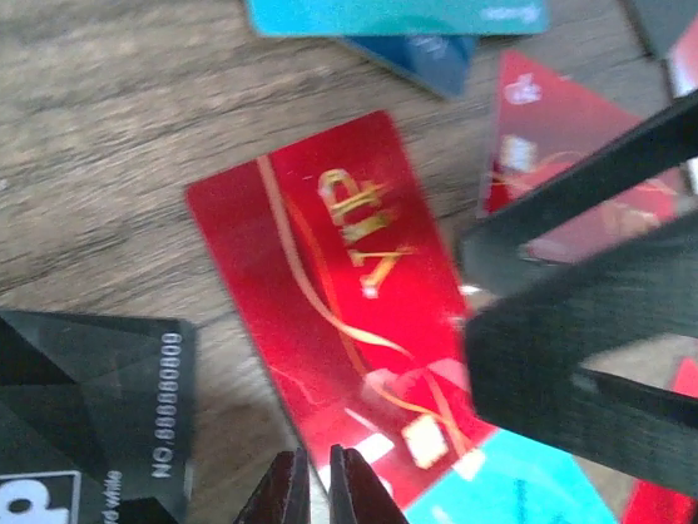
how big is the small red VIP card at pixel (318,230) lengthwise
85 mm
